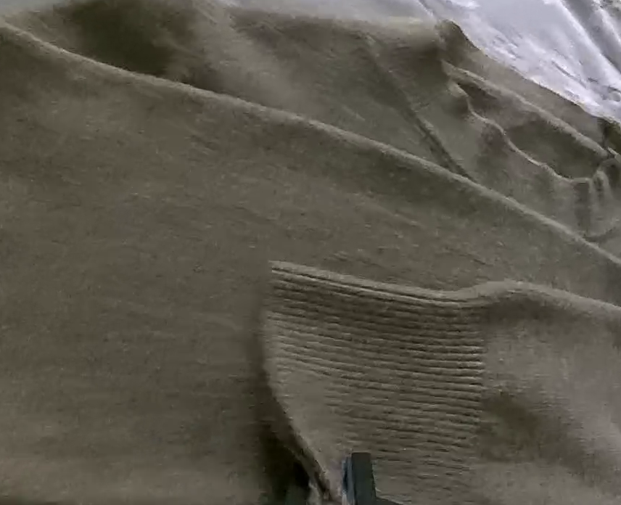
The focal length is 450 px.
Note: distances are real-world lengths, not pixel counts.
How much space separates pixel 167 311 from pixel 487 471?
0.433ft

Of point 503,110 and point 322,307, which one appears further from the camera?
point 503,110

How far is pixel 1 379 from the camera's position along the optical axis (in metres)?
0.11

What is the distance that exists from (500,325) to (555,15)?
292 mm

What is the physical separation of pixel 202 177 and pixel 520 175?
164 millimetres

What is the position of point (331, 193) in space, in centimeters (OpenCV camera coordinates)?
(0.8, -2.3, 17.3)

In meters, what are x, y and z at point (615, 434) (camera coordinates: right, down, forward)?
(0.162, 0.087, 0.179)

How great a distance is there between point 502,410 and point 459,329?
3.8cm

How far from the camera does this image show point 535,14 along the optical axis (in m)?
0.28

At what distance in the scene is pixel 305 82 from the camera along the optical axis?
0.629ft

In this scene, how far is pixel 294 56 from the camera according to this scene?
0.640 ft

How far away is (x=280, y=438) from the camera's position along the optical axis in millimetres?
134

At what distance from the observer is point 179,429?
12.7cm

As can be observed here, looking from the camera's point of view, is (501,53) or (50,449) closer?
(50,449)

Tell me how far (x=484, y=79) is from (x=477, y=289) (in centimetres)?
13.9

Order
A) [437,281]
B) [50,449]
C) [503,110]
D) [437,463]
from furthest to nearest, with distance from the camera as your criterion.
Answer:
1. [503,110]
2. [437,281]
3. [437,463]
4. [50,449]

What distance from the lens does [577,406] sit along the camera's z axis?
0.17 m

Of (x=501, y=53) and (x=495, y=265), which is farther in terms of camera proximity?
(x=501, y=53)

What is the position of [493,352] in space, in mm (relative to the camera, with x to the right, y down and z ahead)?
(71, 36, 158)

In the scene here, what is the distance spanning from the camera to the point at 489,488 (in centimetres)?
14.3

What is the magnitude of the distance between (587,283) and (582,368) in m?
0.05

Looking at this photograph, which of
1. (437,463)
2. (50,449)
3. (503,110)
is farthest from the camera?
(503,110)

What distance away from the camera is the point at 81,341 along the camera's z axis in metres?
0.13
